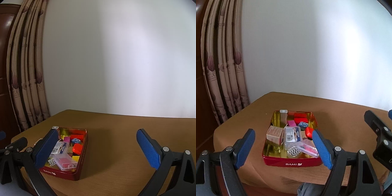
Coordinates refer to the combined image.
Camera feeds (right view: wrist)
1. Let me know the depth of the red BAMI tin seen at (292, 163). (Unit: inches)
around 8 inches
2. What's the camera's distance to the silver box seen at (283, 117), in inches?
around 14 inches
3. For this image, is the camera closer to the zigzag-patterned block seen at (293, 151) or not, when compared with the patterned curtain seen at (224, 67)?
yes
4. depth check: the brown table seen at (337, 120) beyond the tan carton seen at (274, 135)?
yes
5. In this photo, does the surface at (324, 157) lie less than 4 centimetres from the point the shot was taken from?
no
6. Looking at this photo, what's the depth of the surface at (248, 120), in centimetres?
around 43 centimetres
